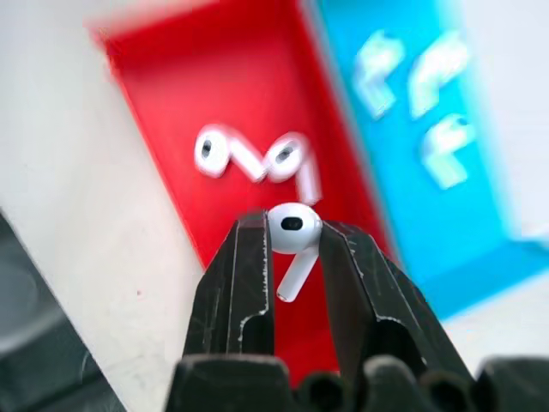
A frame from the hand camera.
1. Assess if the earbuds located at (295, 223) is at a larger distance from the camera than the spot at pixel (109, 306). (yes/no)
No.
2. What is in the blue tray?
Three white earbuds are in the blue tray.
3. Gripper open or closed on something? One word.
Closed
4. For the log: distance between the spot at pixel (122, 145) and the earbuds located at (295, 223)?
91 mm.
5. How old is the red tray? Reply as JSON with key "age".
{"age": "can't tell from the photo"}
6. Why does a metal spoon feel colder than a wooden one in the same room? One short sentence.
Metal conducts heat away from your hand faster than wood does.
